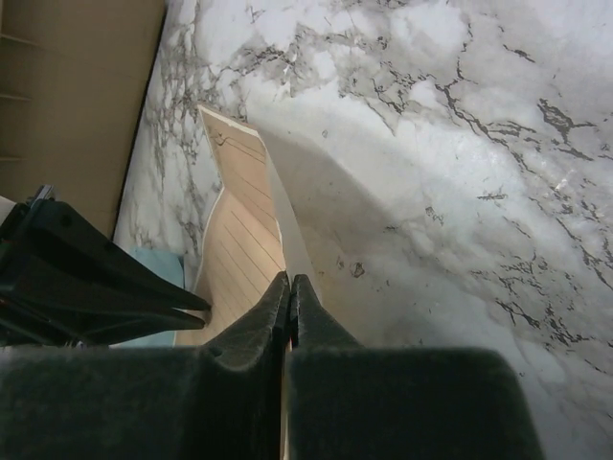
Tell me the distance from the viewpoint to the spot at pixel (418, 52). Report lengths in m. 0.155
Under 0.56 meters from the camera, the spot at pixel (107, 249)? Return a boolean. True
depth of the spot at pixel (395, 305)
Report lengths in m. 0.151
